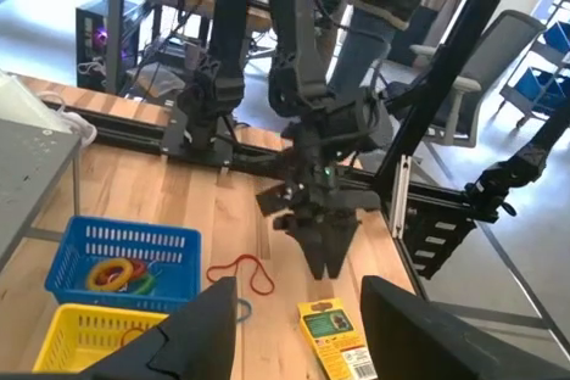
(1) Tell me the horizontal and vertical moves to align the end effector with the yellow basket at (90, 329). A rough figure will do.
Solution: Left: 19 centimeters and down: 18 centimeters.
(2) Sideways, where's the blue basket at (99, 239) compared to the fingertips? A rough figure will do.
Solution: Left: 22 centimeters.
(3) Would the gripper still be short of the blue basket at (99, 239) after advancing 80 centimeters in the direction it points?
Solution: No.
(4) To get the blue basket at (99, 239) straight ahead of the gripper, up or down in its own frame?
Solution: Down.
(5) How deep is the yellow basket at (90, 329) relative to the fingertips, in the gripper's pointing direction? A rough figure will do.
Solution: About 23 centimeters.
